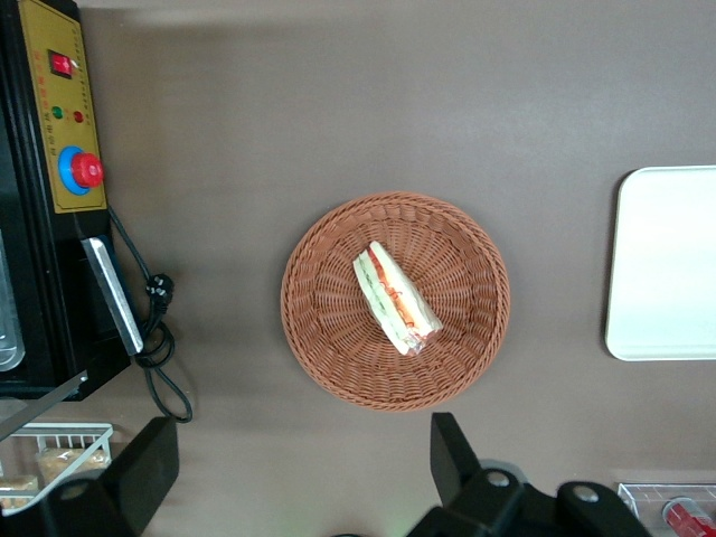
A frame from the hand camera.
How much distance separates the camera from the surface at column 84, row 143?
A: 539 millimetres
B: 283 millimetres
A
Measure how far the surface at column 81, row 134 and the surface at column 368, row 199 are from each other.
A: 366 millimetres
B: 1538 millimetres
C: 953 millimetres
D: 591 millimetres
A
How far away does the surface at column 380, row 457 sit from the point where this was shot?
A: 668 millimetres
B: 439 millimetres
A
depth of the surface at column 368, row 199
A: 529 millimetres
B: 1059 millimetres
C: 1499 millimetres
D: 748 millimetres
A
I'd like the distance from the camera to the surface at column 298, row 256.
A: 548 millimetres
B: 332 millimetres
A
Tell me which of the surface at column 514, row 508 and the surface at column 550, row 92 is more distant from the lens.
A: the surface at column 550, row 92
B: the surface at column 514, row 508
A
